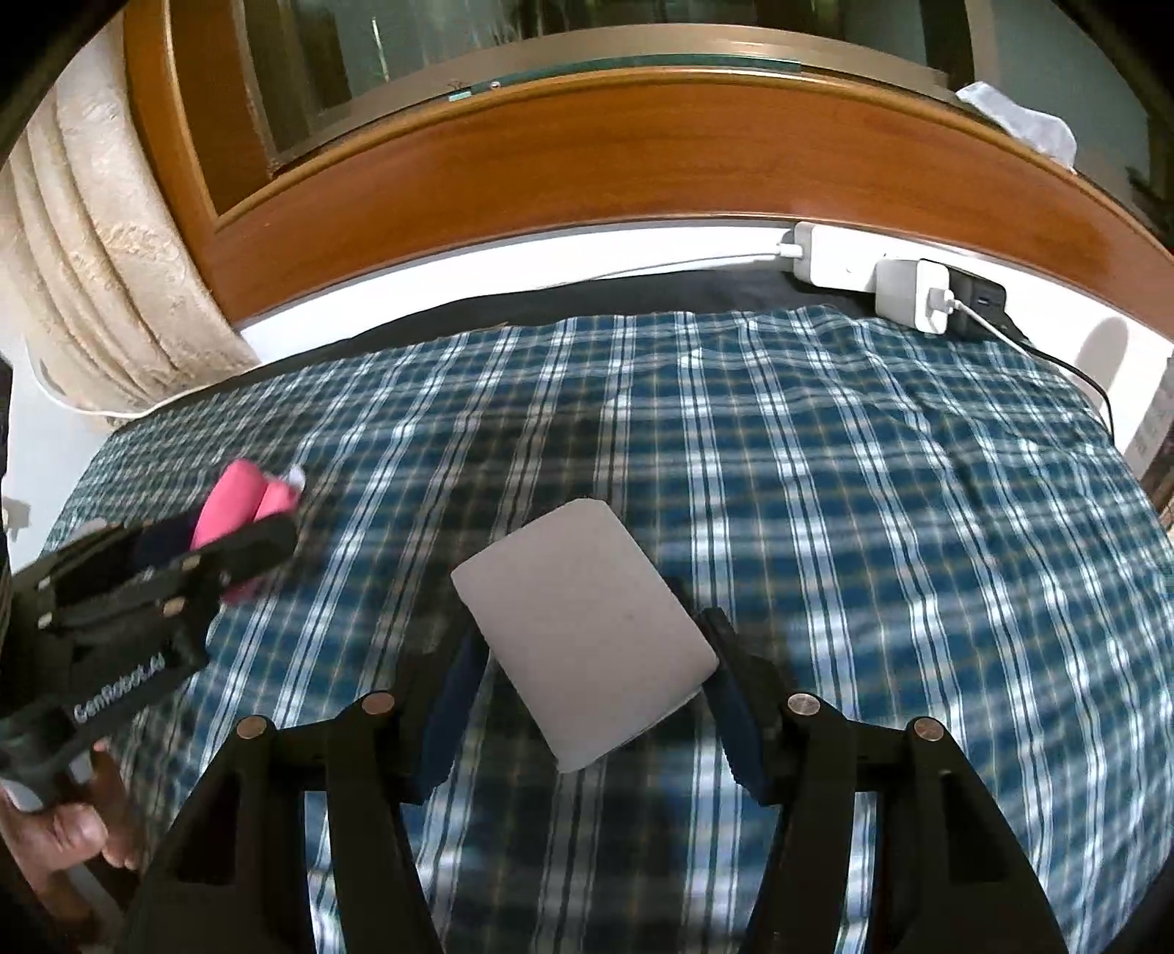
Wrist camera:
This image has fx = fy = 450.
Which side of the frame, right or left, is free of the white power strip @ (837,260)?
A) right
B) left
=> B) left
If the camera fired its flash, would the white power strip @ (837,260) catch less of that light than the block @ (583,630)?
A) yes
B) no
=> A) yes
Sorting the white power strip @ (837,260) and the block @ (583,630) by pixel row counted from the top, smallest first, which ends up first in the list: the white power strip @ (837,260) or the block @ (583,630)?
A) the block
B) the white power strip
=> B) the white power strip
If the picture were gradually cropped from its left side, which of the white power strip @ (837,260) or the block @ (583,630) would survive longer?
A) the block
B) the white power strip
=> B) the white power strip
